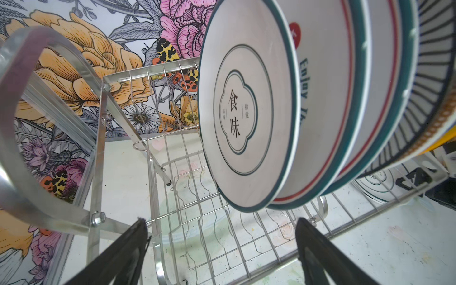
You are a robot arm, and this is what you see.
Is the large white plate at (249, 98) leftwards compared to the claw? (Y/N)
N
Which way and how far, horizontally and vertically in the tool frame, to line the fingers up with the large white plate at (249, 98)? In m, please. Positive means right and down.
(0.025, -0.054)
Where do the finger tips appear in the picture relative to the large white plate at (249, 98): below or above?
below
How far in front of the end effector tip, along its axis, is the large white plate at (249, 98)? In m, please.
0.074
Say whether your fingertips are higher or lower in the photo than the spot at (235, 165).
lower
